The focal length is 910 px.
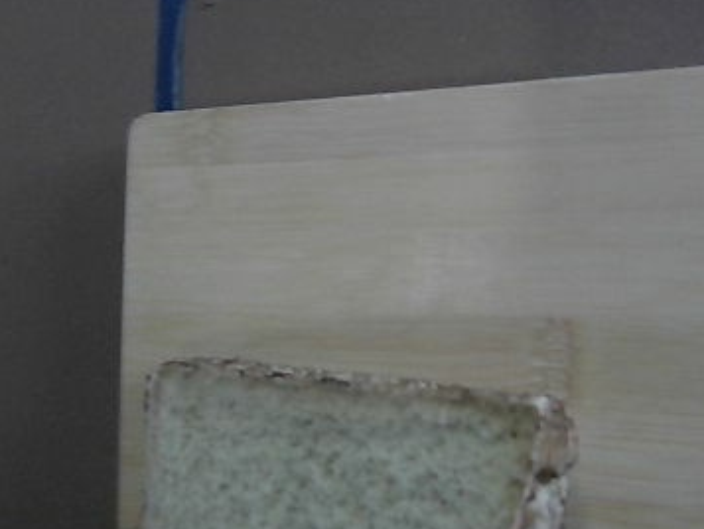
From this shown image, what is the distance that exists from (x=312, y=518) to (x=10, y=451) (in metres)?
0.134

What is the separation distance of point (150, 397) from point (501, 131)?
0.324 feet

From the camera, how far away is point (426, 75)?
0.759ft

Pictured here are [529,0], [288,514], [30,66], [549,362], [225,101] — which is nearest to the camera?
[288,514]

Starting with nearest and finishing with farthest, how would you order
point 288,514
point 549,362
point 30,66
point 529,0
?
point 288,514 < point 549,362 < point 529,0 < point 30,66

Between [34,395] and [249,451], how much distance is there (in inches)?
4.53

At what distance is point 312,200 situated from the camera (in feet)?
0.754

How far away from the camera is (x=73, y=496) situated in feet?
0.869

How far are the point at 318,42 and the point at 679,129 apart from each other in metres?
0.099

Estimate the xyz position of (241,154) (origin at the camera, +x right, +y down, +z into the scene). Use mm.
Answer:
(-29, -28, 240)

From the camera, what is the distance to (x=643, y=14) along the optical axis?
0.210 meters

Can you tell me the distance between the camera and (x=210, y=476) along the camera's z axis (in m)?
0.188

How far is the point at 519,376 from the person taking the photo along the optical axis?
0.667ft

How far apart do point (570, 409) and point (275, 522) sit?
0.068m

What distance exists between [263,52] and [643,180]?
0.111m

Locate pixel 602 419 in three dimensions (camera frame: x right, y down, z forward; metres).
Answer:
(0.054, 0.034, 0.194)

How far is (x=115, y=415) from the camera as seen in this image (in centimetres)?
26.1

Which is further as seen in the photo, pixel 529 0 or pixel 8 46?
pixel 8 46

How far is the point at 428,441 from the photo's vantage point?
17.0 centimetres

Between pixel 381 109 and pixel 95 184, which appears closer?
pixel 381 109

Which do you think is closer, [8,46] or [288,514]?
[288,514]

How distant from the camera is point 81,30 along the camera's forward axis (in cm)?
27.8

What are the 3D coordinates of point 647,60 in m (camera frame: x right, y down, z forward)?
(0.069, -0.048, 0.209)
